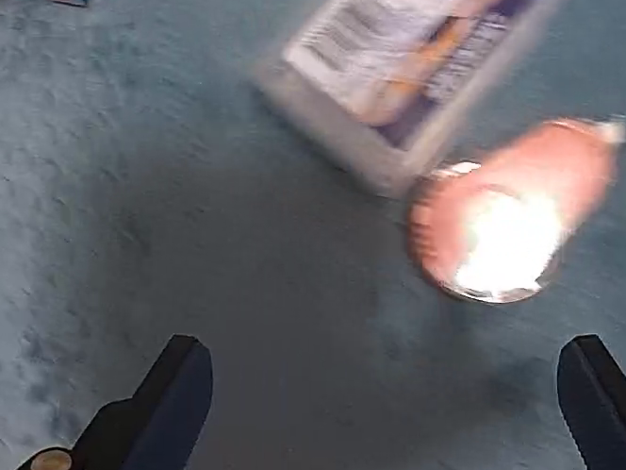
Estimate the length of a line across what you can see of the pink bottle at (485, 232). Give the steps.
True span ≈ 6.8 cm
Endpoints: (417, 262), (612, 177)
Apparent span = sqrt((612 - 417)^2 + (262 - 177)^2) = 213 px
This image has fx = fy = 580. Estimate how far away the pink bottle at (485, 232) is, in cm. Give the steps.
Distance = focal length * true span / apparent span = 580 * 6.8 / 213 = 18.5 cm
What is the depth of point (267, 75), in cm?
19.0
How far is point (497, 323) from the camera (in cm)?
18.5
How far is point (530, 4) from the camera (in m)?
0.193
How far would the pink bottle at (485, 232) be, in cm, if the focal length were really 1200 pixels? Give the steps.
Distance = focal length * true span / apparent span = 1200 * 6.8 / 213 = 38.3 cm
